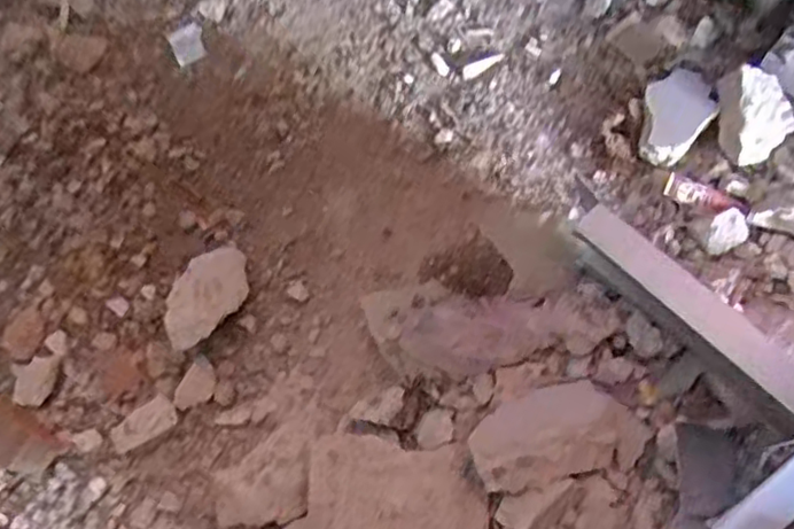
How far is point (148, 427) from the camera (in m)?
0.684
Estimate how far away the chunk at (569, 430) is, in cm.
62.3
